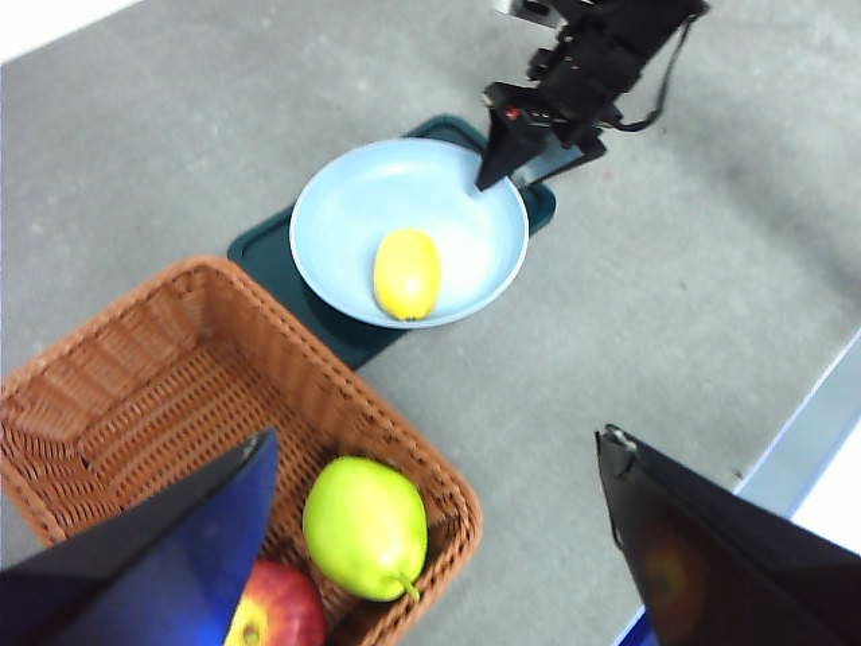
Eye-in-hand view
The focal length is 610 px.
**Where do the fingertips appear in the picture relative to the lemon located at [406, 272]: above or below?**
below

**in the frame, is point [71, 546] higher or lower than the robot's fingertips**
lower

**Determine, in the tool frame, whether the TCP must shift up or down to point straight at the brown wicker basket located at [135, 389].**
down

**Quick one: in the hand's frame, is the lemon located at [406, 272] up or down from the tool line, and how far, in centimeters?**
5.5 cm down

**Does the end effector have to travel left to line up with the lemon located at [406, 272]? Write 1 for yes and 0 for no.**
1

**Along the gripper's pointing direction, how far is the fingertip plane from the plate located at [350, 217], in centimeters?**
~44.0 cm

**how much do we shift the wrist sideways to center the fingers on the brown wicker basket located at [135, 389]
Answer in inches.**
9.1 in left

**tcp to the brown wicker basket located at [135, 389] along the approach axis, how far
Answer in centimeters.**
~30.1 cm

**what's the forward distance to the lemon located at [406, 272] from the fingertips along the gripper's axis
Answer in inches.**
~13.3 in

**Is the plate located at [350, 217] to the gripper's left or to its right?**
left

